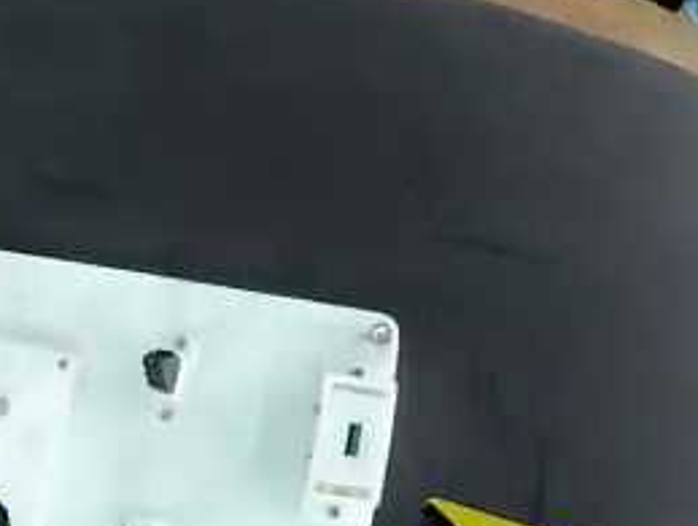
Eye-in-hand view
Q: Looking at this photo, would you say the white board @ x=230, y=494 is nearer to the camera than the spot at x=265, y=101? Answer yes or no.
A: Yes.
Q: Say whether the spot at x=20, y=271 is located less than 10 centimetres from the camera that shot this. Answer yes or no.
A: No.
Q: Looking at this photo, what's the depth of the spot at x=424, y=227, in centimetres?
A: Roughly 28.3 centimetres.
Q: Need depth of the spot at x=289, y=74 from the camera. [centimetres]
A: Roughly 30.6 centimetres.
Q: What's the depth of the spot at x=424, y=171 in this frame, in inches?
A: Roughly 11.6 inches.
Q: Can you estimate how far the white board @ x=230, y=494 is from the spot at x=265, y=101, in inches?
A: Roughly 7.9 inches.
